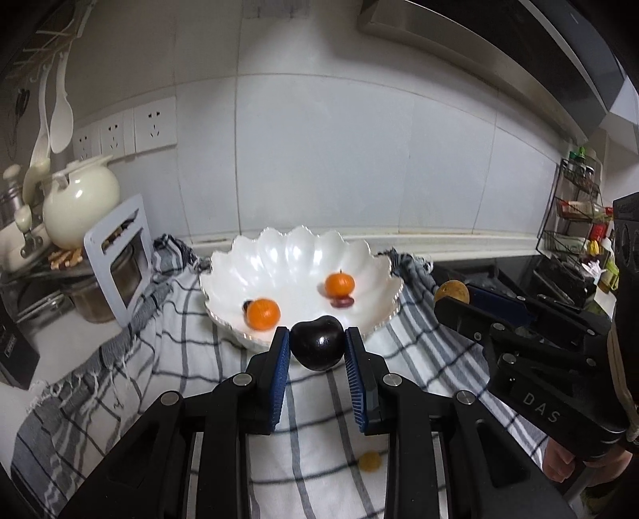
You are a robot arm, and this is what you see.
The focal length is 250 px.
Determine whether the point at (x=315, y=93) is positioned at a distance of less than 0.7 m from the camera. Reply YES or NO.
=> YES
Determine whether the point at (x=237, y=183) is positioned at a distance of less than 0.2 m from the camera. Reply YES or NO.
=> NO
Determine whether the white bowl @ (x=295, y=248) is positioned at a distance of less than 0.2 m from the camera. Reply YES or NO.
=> NO
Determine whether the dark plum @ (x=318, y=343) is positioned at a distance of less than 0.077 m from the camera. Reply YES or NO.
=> NO
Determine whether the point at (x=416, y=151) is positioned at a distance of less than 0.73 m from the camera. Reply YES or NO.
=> YES
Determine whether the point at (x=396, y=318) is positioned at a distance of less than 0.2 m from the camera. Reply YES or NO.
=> NO
